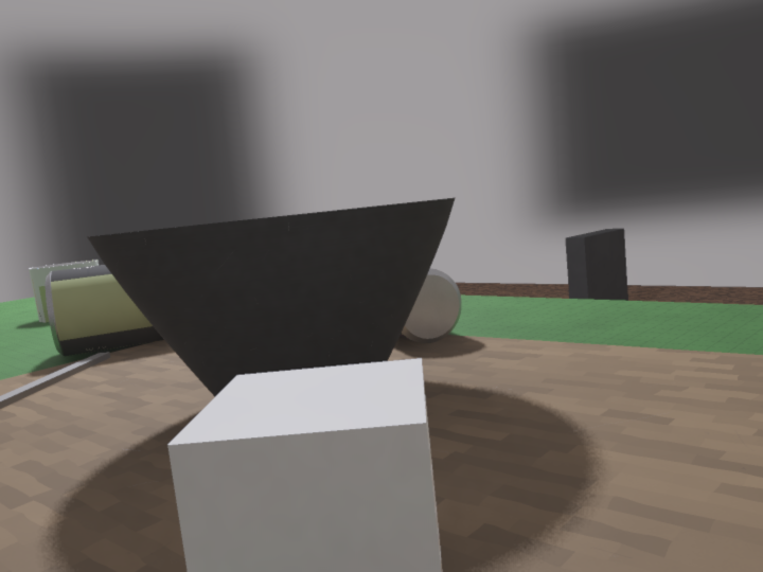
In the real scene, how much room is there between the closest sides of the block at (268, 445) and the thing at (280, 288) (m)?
0.08 metres
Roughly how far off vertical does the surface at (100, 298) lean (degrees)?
18 deg
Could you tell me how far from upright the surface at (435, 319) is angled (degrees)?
0 deg
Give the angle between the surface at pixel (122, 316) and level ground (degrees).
81 deg
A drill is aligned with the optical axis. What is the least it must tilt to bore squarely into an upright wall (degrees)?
7 deg
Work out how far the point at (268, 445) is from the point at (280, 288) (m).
0.14 metres
